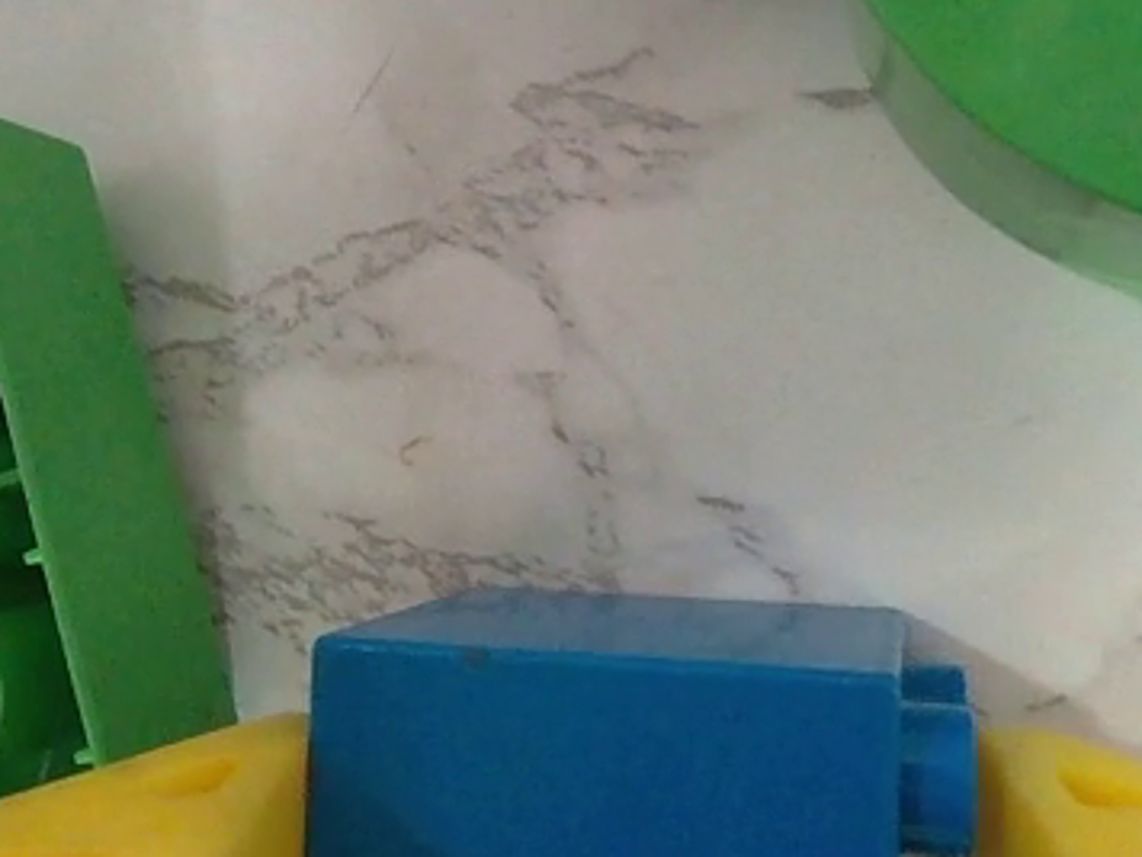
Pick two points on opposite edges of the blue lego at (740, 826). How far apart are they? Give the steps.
Physical span ~ 4.3 cm
Edges: (309, 826), (976, 826)
Apparent span = 976 - 309 = 667 px
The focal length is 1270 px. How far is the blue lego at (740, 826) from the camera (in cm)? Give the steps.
Distance from the camera = focal length * physical span / apparent span = 1270 * 4.3 / 667 = 8.2 cm
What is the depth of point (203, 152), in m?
0.126
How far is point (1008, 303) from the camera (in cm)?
10.6
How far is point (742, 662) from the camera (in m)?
0.079
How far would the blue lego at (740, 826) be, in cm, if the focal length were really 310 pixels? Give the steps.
Distance from the camera = focal length * physical span / apparent span = 310 * 4.3 / 667 = 2.0 cm
